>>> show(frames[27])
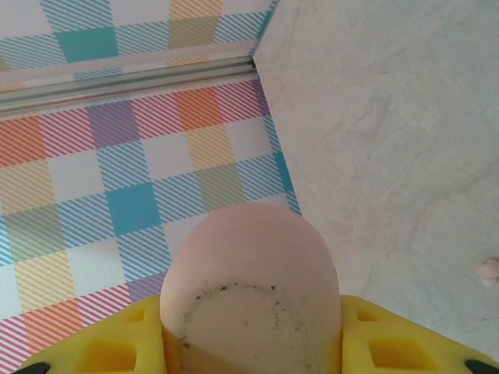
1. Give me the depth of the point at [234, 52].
75.6 centimeters
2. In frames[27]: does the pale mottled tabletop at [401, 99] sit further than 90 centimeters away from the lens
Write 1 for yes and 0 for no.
0
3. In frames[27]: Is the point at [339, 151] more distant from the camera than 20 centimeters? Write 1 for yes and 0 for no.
1
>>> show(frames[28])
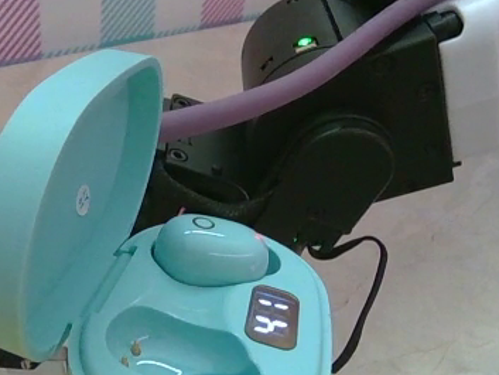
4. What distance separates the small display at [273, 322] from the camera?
9.1 centimeters
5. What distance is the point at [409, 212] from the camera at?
57.9 centimeters
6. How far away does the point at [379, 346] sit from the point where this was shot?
43.7 centimeters
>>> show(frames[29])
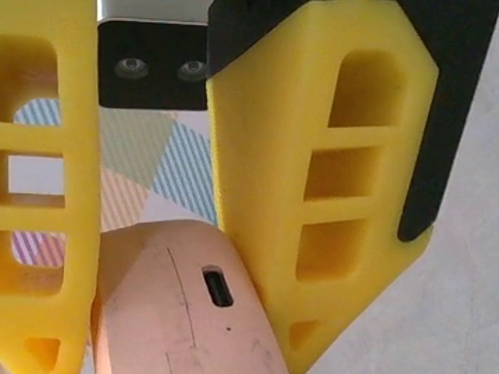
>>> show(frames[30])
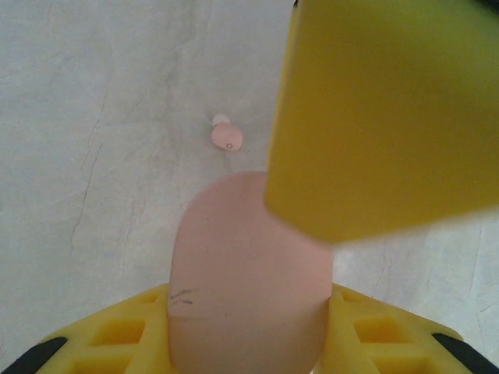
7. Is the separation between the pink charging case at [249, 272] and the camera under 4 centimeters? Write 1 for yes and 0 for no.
0
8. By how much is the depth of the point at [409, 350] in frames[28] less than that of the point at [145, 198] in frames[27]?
26.5 centimeters
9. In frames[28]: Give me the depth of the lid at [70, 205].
8.5 centimeters
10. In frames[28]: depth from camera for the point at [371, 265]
50.5 centimeters
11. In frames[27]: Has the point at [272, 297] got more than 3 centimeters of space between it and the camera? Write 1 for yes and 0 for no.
1
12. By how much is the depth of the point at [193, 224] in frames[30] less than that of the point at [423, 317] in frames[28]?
40.0 centimeters
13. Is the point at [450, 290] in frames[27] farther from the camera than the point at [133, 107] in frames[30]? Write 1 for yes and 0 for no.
1
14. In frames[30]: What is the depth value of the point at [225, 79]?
22.4 centimeters
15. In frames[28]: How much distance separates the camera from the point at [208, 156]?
20.8 centimeters
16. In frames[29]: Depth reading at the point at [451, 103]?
7.6 centimeters
